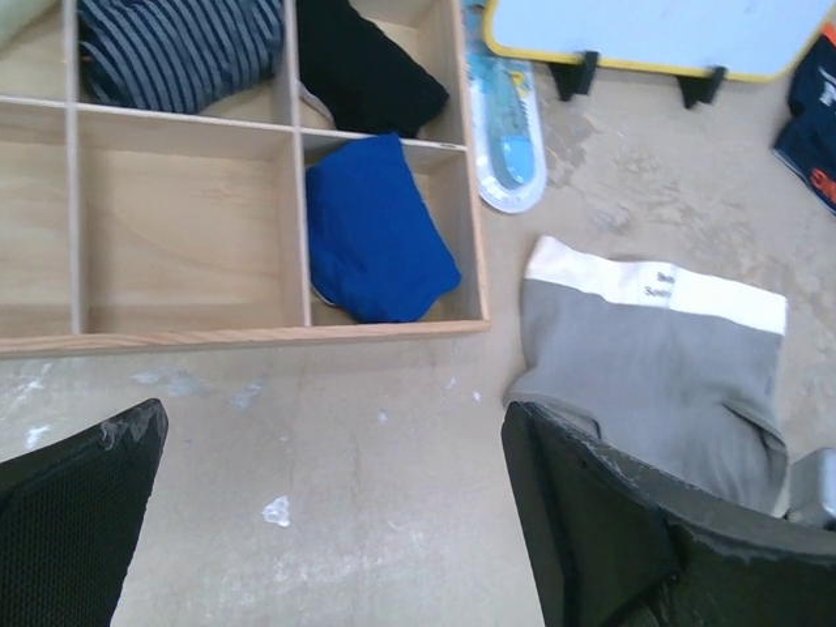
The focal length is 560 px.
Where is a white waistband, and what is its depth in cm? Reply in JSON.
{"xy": [649, 284], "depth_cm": 43.4}
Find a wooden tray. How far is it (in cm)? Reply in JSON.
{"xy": [46, 222], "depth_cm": 29.0}
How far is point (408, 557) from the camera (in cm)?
35.2
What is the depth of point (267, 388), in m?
0.329
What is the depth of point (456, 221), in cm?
35.4
